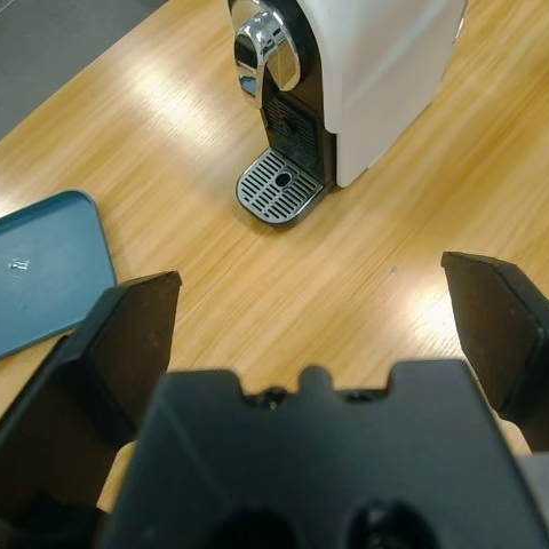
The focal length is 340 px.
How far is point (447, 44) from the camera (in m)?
0.345
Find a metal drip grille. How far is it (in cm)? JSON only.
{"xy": [276, 189], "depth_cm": 37.9}
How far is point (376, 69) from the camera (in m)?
0.275
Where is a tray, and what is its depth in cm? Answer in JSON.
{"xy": [22, 277], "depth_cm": 39.2}
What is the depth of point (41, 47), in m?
1.534
